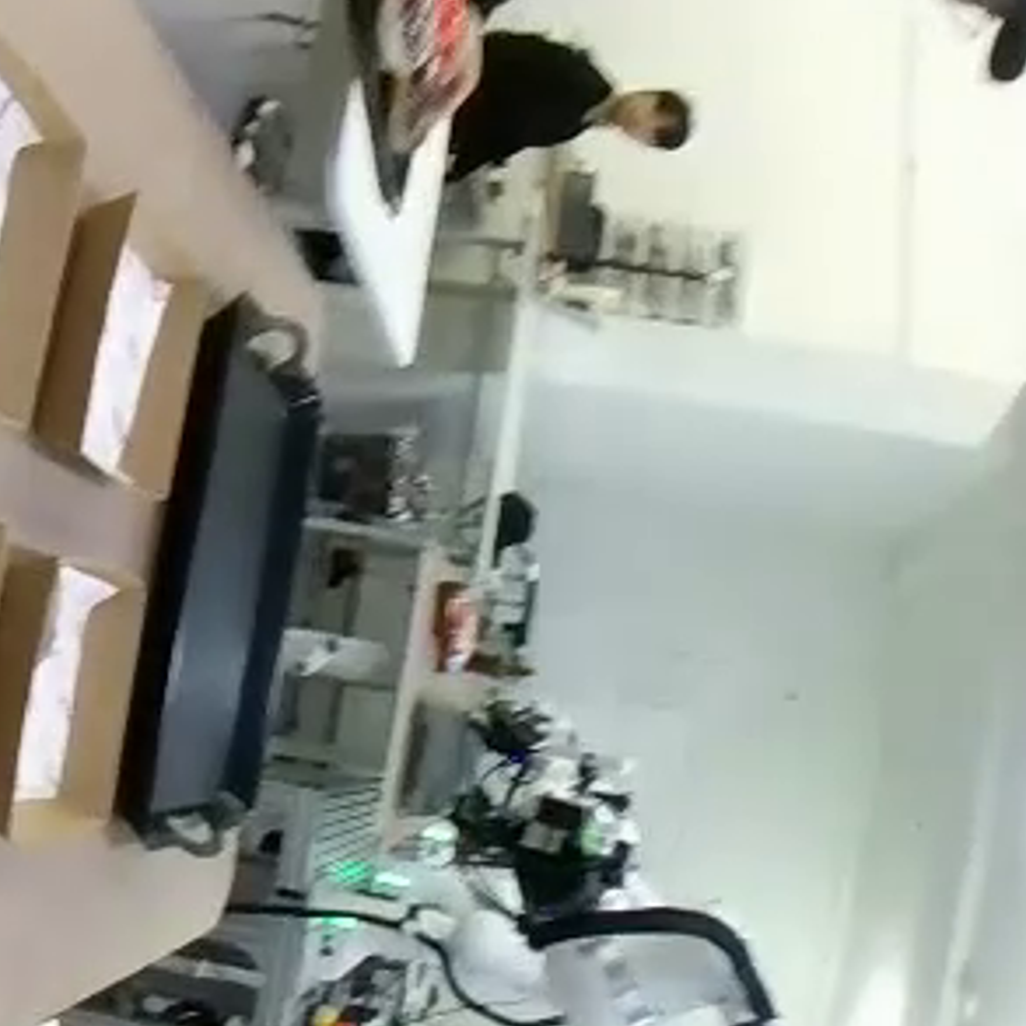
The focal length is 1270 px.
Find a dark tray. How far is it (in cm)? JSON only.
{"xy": [218, 456], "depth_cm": 91.0}
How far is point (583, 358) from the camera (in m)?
4.677
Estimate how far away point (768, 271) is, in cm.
449.8
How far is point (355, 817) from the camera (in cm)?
271.7
